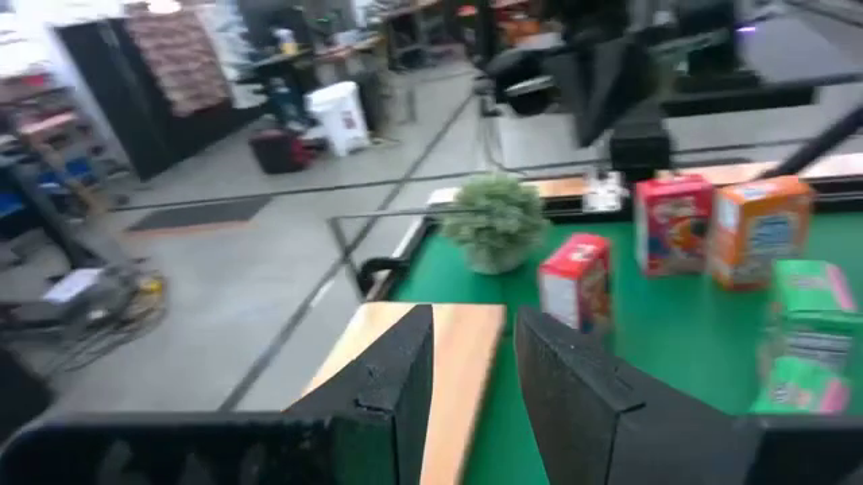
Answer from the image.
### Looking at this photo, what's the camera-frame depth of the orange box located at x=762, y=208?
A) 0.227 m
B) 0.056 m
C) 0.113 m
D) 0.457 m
D) 0.457 m

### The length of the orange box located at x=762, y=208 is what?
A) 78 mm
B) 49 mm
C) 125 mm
C) 125 mm

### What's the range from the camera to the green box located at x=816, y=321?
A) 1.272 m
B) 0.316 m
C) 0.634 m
B) 0.316 m

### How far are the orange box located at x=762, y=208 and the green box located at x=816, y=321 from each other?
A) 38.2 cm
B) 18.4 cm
B) 18.4 cm

